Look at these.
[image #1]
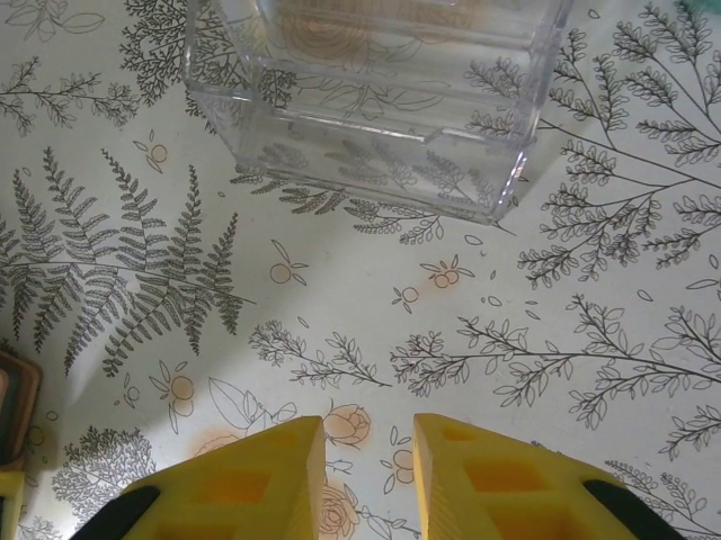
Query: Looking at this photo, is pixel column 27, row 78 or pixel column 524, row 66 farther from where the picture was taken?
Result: pixel column 27, row 78
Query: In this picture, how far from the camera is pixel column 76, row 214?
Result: 194 millimeters
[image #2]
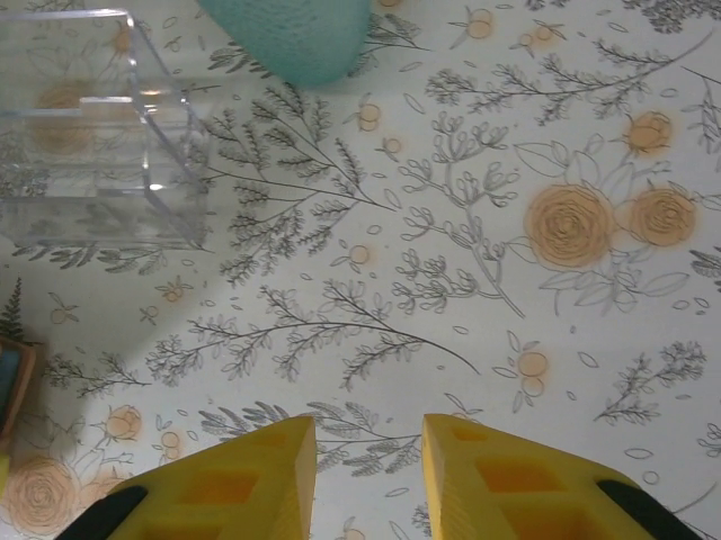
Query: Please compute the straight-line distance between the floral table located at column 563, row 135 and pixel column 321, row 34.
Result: 119 millimeters
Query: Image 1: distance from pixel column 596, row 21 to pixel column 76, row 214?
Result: 221 millimeters
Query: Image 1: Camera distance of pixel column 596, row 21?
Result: 150 millimeters
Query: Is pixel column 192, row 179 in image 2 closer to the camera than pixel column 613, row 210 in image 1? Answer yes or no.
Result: no
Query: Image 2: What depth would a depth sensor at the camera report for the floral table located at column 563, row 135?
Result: 204 millimeters
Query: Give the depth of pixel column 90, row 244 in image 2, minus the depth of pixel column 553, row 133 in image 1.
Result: 72 millimeters
